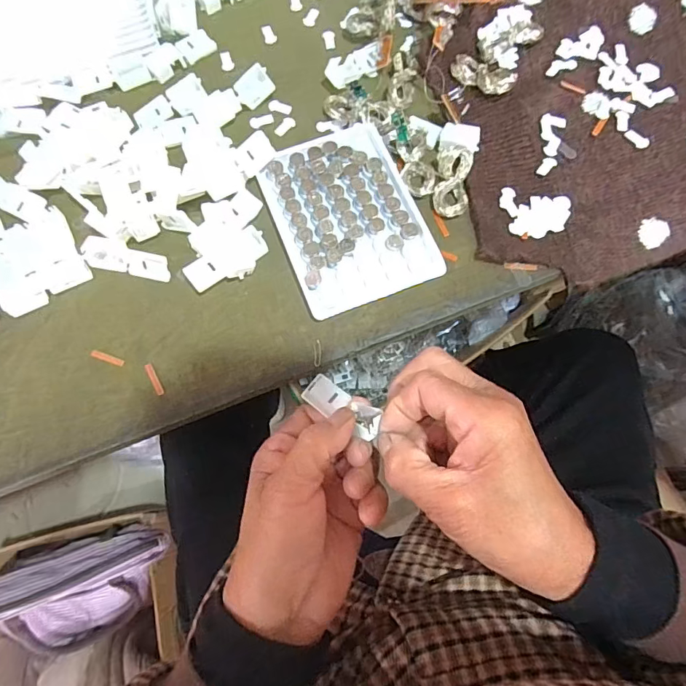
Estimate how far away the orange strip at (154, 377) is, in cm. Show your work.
Edges: (146, 364), (162, 395)
Physical span ≈ 2.2 cm
Span in the image = √((162 − 146)² + (395 − 364)²) = 35 px
Focal length ≈ 460 px
Depth = focal length × physical span ÷ span in the image = 460 × 2.2 ÷ 35 = 28.9 cm
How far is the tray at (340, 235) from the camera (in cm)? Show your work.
Edges: (316, 138), (382, 299)
Physical span ≈ 11.9 cm
Span in the image = √((382 − 316)² + (299 − 138)²) = 174 px
Depth = focal length × physical span ÷ span in the image = 460 × 11.9 ÷ 174 = 31.5 cm
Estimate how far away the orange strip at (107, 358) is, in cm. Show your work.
Edges: (90, 352), (124, 364)
Physical span ≈ 2.3 cm
Span in the image = √((124 − 90)² + (364 − 352)²) = 36 px
Depth = focal length × physical span ÷ span in the image = 460 × 2.3 ÷ 36 = 29.4 cm
